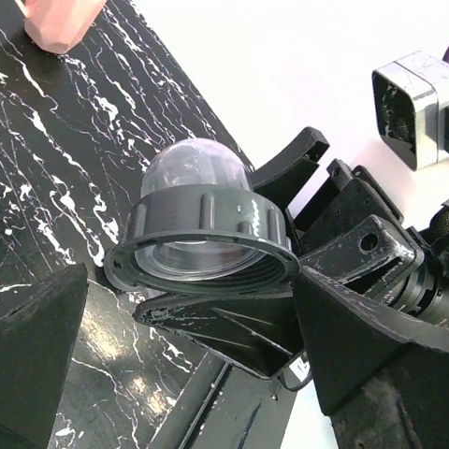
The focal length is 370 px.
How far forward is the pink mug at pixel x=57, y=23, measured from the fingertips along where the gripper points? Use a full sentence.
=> Moving straight along its axis, the tool tip reaches the level of the pink mug at pixel x=57, y=23 after 408 mm.
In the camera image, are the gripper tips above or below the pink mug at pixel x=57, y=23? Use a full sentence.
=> The gripper tips appear below the pink mug at pixel x=57, y=23 in the camera image.
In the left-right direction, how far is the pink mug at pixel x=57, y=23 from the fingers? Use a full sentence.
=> Relative to the jaws, the side-to-side position of the pink mug at pixel x=57, y=23 is 172 mm left.
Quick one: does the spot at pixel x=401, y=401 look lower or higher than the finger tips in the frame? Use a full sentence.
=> The spot at pixel x=401, y=401 is lower in the frame.
